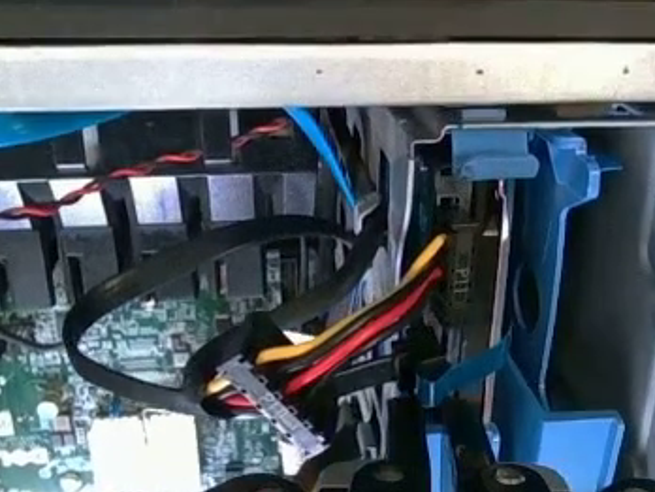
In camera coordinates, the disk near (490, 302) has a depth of 166 millimeters.
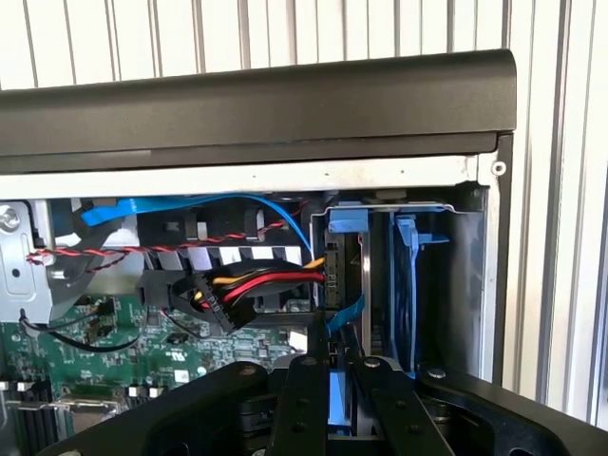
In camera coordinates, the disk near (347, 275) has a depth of 162 millimeters.
